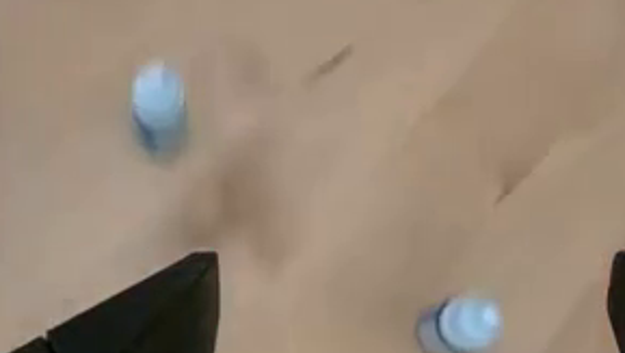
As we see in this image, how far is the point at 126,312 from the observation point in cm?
7.9

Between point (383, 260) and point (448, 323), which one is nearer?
point (448, 323)

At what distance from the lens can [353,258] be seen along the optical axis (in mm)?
265

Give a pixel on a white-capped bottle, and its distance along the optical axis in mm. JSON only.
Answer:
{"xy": [459, 328], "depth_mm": 225}

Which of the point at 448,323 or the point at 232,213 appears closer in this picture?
the point at 448,323

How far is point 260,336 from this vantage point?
25.1 cm

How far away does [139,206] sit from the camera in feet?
0.848

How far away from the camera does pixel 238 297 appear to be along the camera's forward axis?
0.254 meters

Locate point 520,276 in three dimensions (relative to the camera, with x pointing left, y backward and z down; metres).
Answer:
(-0.082, -0.274, 0.039)

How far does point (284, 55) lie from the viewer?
28.7cm

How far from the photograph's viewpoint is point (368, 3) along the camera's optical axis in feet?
0.988

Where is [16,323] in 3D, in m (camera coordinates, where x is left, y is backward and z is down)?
(0.100, -0.239, 0.050)

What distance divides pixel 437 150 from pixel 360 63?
48 mm

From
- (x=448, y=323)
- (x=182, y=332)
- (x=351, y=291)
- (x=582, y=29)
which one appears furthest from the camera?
(x=582, y=29)

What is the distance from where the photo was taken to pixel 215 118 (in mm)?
274

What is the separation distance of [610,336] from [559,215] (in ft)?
0.656

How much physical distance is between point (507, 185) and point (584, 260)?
0.142 feet

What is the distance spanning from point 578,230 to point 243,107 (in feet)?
0.475
